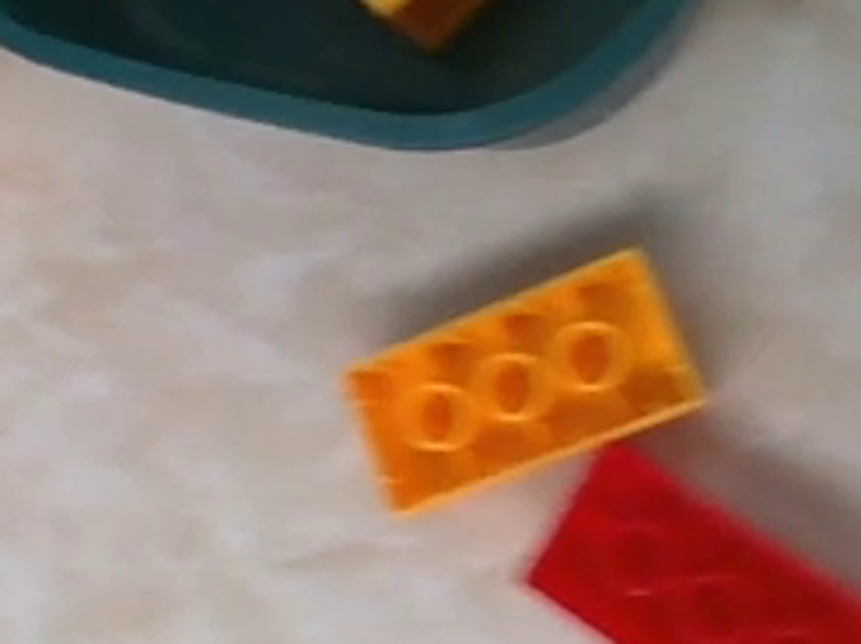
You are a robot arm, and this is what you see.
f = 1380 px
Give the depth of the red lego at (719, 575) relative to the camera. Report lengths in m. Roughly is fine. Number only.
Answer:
0.25
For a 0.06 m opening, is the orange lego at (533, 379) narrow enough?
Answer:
Yes
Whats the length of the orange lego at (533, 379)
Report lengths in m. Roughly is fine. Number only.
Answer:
0.06
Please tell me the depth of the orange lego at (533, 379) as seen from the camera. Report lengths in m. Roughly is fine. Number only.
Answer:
0.27
